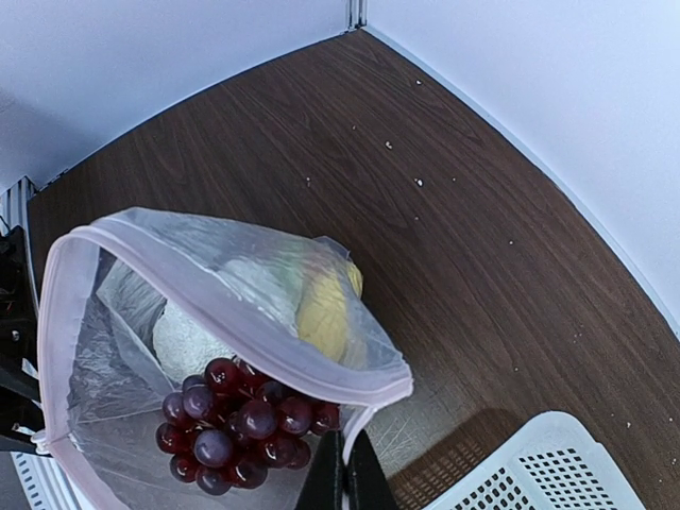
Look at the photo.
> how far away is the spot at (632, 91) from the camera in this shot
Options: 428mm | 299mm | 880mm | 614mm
299mm
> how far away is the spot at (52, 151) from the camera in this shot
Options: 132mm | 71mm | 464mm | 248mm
464mm
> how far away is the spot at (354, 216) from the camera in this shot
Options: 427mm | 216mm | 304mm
427mm
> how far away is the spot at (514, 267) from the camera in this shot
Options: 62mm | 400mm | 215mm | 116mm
400mm
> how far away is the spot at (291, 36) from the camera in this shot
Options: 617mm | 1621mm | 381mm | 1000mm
617mm
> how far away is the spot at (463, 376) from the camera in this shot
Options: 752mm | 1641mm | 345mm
345mm
